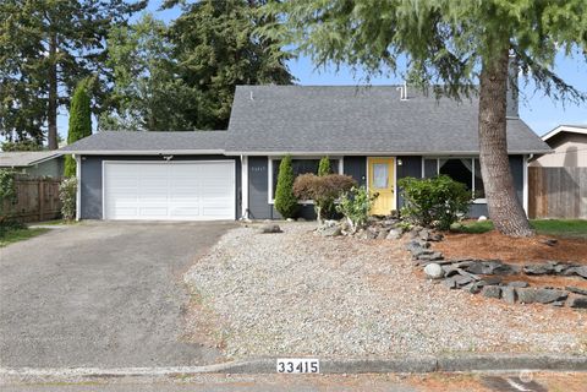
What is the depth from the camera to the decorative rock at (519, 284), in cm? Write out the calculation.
Edge pixels: (507, 284), (529, 284)
Physical span across the view ≈ 27.6 cm
Apparent span = 529 - 507 = 22 px
Focal length ≈ 510 px
Depth = focal length × physical span / apparent span = 510 × 27.6 / 22 = 639.8 cm
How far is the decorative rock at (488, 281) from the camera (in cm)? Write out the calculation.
Edge pixels: (479, 281), (502, 280)
Physical span across the view ≈ 29.6 cm
Apparent span = √((502 - 479)² + (281 - 280)²) = 23 px
Depth = focal length × physical span / apparent span = 510 × 29.6 / 23 = 656.3 cm
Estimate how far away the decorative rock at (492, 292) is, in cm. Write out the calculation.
Edge pixels: (480, 291), (501, 294)
Physical span across the view ≈ 26.6 cm
Apparent span = √((501 - 480)² + (294 - 291)²) = 21 px
Depth = focal length × physical span / apparent span = 510 × 26.6 / 21 = 646.0 cm
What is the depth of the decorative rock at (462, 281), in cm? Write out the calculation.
Edge pixels: (457, 286), (474, 279)
Physical span across the view ≈ 24.3 cm
Apparent span = √((474 - 457)² + (286 - 279)²) = 18 px
Depth = focal length × physical span / apparent span = 510 × 24.3 / 18 = 688.5 cm
